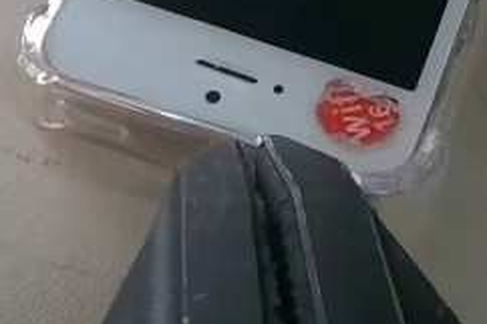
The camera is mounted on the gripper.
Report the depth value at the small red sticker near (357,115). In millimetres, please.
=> 111 mm
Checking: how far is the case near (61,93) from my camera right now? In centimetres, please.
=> 11.7 cm
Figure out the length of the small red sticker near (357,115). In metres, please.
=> 0.011 m
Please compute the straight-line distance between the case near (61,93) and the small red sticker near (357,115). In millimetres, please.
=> 42 mm
